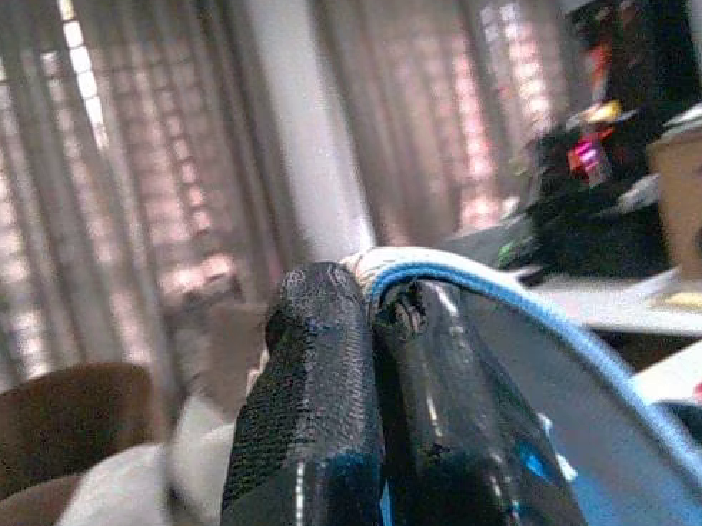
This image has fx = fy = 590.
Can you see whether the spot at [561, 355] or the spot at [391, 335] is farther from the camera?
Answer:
the spot at [561, 355]
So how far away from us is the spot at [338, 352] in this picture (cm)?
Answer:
7.0 cm
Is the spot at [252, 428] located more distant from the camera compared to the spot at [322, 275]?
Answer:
no
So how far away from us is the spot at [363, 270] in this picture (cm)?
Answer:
9.0 cm
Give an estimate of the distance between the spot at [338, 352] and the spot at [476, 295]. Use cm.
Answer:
4.5 cm
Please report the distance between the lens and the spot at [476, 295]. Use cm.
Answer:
10.7 cm
